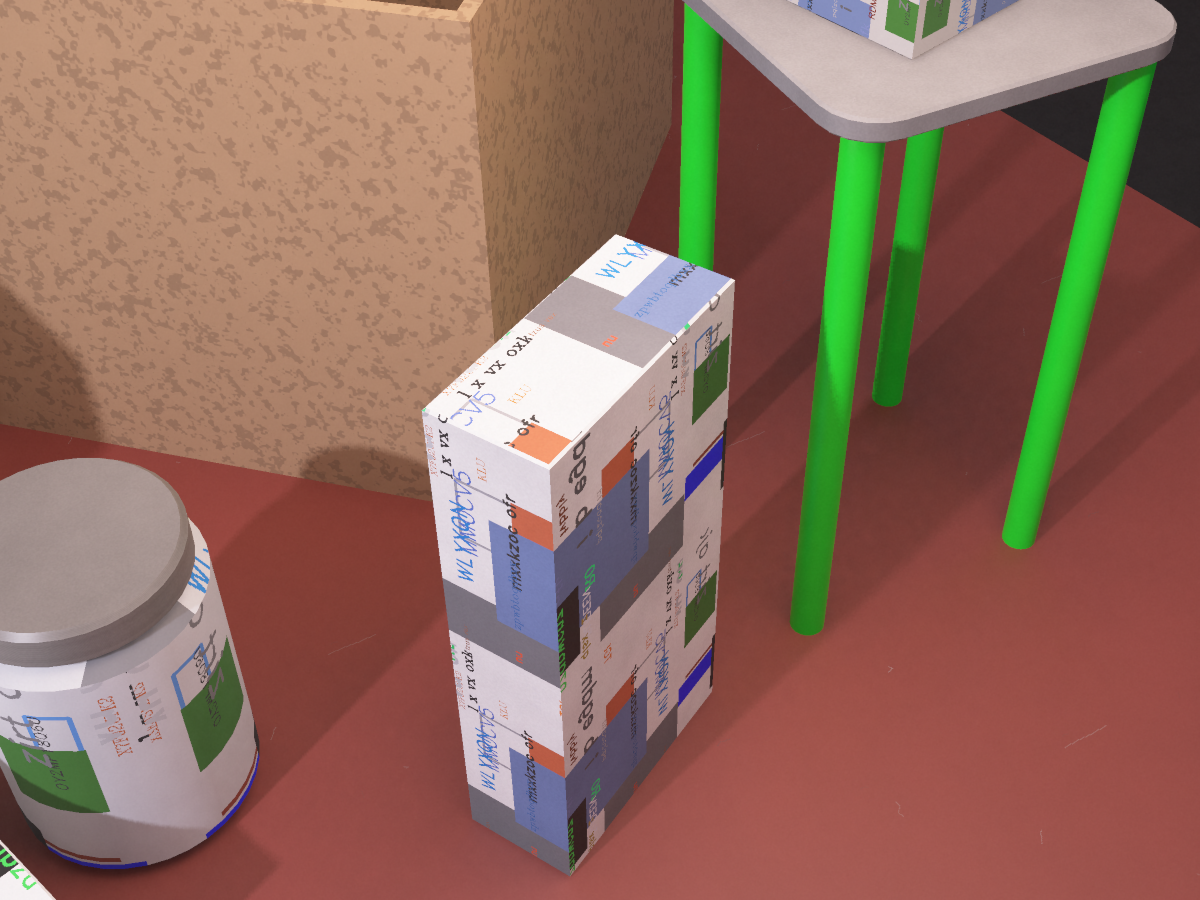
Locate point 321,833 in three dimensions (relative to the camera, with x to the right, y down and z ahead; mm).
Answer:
(-94, 130, 538)

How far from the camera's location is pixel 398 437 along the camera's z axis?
0.63 meters

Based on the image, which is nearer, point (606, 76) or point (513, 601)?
point (513, 601)

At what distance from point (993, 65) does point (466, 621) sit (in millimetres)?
222

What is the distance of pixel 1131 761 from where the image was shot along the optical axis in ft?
1.82

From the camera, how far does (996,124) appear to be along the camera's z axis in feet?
2.79

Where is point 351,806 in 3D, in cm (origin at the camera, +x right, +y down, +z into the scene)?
(-8.5, 12.2, 54.6)

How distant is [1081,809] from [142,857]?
1.031 feet

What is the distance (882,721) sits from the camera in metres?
0.57

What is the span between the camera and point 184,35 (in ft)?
1.72

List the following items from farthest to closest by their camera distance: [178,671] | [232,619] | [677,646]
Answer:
[232,619] > [677,646] > [178,671]

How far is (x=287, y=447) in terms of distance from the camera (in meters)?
0.65

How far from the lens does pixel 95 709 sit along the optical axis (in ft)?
1.53

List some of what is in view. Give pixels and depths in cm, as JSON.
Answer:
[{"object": "box", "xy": [584, 540], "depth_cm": 42.9}]

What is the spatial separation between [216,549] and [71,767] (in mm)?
161

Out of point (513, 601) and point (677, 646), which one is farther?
point (677, 646)

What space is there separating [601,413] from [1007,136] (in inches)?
20.00

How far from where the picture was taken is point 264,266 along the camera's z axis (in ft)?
1.92
